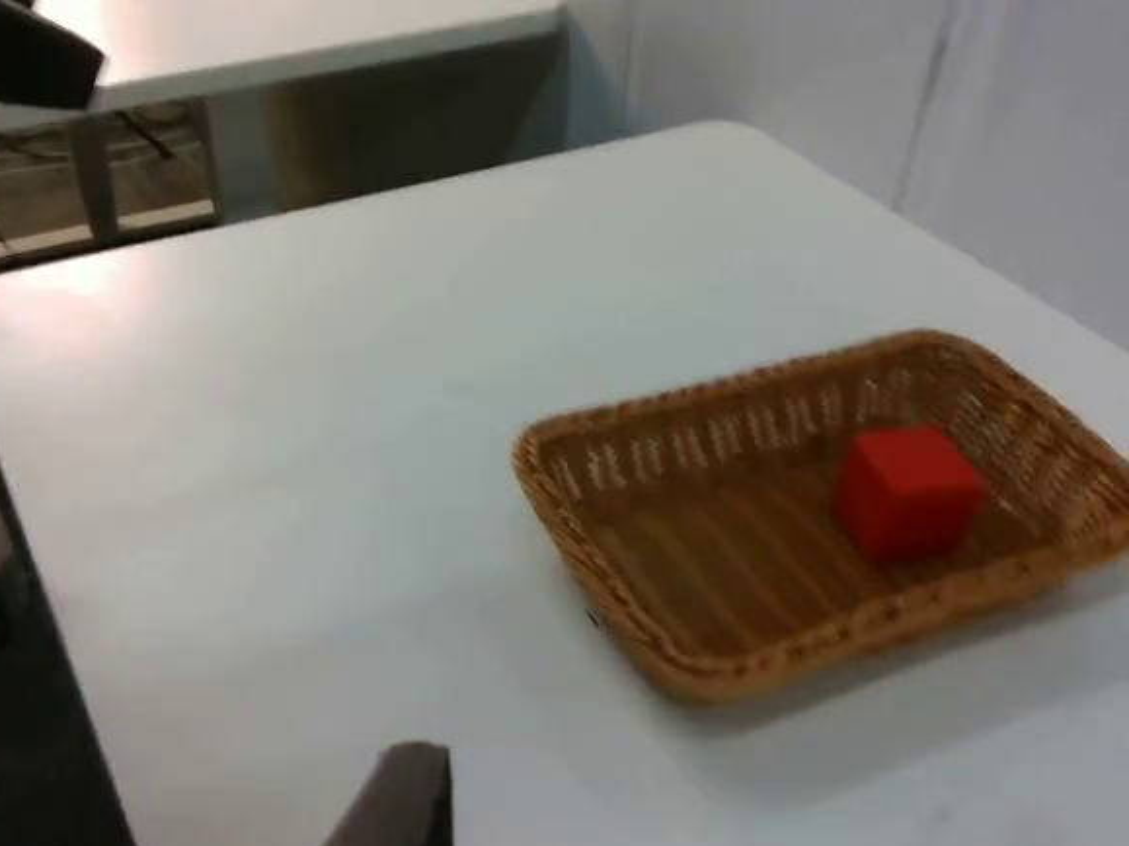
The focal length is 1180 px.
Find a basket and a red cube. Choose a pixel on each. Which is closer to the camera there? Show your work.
Basket: pixel (681, 501), depth ≈ 65.5 cm
Red cube: pixel (909, 496), depth ≈ 58.6 cm
Compare the depths: 58.6 < 65.5
Answer: red cube
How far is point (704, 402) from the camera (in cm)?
64.8
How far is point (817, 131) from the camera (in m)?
1.00
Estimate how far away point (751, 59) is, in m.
1.05
